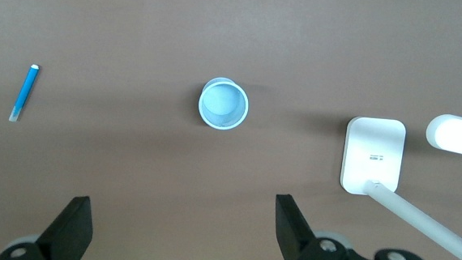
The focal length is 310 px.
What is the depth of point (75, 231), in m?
0.13
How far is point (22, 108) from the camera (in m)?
0.67
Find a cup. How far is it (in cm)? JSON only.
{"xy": [223, 100], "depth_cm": 66.2}
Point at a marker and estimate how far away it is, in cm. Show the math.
Location: (34, 69)
Edge pixels: (12, 121), (36, 65)
Size in pixels = sqrt((36 - 12)^2 + (121 - 65)^2) = 61 px
True size ≈ 13.5 cm
Depth = focal length * true size / size in pixels = 310 * 13.5 / 61 = 68.6 cm
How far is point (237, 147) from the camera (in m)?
0.68
